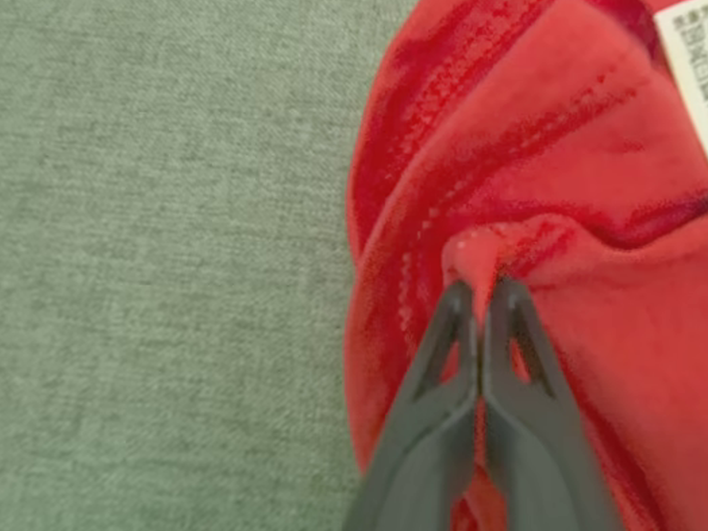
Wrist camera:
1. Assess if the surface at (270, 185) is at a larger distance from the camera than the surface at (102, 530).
Yes.
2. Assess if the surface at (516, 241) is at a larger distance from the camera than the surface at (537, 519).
Yes.
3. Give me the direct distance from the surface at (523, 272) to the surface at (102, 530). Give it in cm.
Around 8.0 cm.
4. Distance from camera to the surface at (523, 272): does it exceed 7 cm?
Yes.
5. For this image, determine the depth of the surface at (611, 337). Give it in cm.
Around 10.0 cm.
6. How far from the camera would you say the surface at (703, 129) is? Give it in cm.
Around 10.5 cm.
